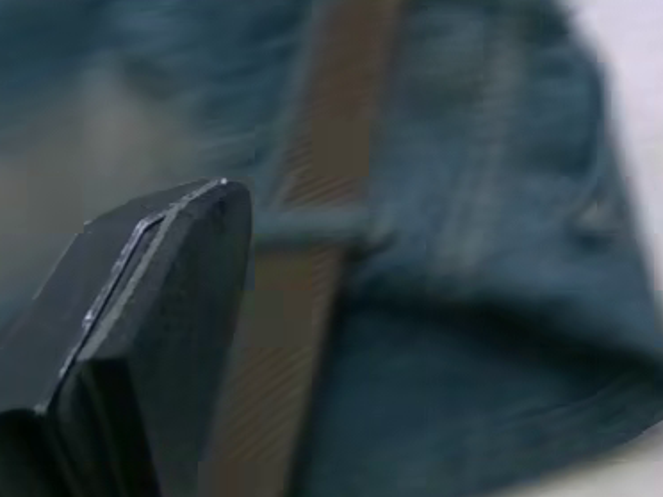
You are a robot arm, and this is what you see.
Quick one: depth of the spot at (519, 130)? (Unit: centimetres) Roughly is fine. Maybe 22 cm.
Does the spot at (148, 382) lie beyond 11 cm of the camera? No
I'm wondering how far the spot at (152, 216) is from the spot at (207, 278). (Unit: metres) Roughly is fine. Estimated: 0.01 m.
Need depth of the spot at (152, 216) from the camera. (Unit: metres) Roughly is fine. The spot at (152, 216) sits about 0.08 m away.
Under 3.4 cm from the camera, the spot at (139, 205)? No
